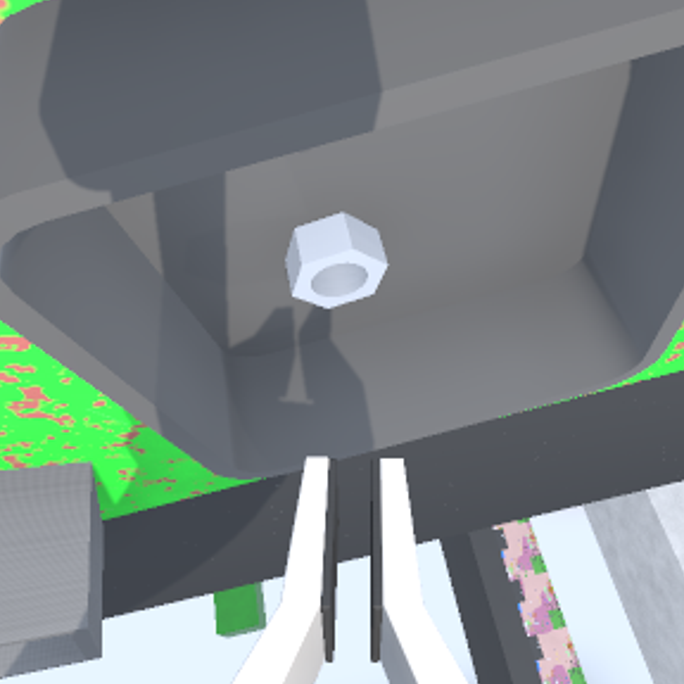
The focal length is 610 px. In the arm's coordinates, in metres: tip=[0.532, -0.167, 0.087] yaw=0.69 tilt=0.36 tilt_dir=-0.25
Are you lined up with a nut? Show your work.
Nut: pixel (331, 248)
Where the gripper would land: (292, 187)
Gap right in the picture: about 0.008 m
Gap up in the picture: about -0.014 m
Picture right, in the arm's axes = (cos(yaw), sin(yaw)) = (cos(0.69), sin(0.69)) = (0.771, 0.637)
Picture up, in the arm's axes = (-sin(yaw), cos(yaw)) = (-0.637, 0.771)
Move = gap right * picture right + gap up * picture up = 0.008 * (0.771, 0.637) + (-0.014) * (-0.637, 0.771) = (0.015, -0.006) m
New position = tip + move = (0.532, -0.167) + (0.015, -0.006) = (0.547, -0.173) m
Length of the move = sqrt(0.015^2 + (-0.006)^2) = 0.016 m
Lined up (within 0.02 m)? 0.016 < 0.02, so yes
